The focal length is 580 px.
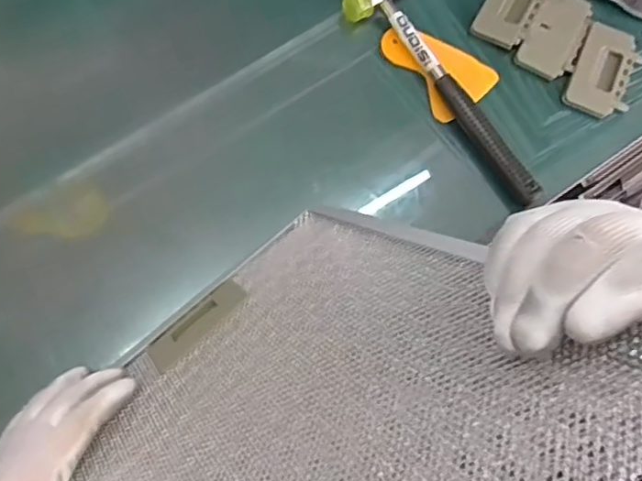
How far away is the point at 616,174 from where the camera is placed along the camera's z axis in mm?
716

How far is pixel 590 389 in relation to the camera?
22.1 cm

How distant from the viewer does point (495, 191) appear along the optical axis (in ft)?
1.751

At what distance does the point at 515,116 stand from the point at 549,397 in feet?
2.152

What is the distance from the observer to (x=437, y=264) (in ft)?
1.099

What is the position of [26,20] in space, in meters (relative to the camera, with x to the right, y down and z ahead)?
(-0.346, -0.255, 0.663)

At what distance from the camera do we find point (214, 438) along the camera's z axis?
1.082ft

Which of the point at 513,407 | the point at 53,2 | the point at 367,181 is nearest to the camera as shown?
the point at 513,407

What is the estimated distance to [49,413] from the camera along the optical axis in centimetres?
38.0

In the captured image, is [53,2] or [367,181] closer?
[53,2]

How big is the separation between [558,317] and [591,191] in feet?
1.824

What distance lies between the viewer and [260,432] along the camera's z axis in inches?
12.42

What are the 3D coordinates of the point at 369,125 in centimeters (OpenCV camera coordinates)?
(8.2, -20.2, 106.6)

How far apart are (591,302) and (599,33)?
430 mm

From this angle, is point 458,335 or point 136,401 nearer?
point 458,335

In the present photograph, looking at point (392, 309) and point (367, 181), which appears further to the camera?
point (367, 181)

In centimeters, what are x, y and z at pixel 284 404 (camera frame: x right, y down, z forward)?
(-2.1, 9.4, 32.3)

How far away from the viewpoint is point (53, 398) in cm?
39.5

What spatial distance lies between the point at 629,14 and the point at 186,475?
1.846 feet

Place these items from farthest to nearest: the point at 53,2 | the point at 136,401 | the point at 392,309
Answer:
the point at 53,2 → the point at 136,401 → the point at 392,309

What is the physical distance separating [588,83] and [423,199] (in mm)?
185

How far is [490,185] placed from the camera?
535 millimetres

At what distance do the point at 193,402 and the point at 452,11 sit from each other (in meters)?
0.673
